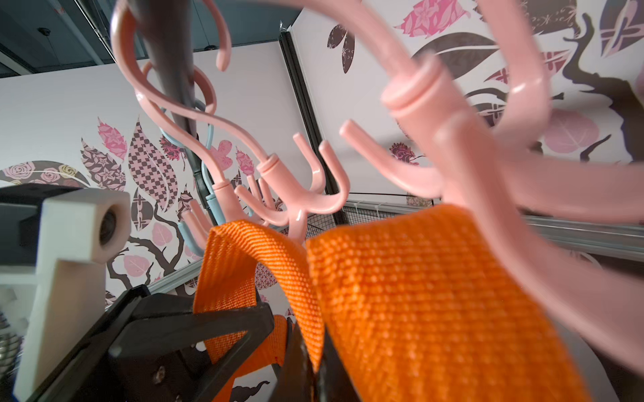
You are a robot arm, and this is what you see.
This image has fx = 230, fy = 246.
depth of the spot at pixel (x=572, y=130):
0.280 meters
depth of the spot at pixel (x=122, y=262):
0.533 meters
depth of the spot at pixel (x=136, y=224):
0.543 meters
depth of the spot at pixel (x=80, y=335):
0.128 meters
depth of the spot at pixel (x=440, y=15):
0.344 meters
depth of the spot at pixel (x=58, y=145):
0.479 meters
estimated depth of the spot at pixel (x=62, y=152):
0.482 meters
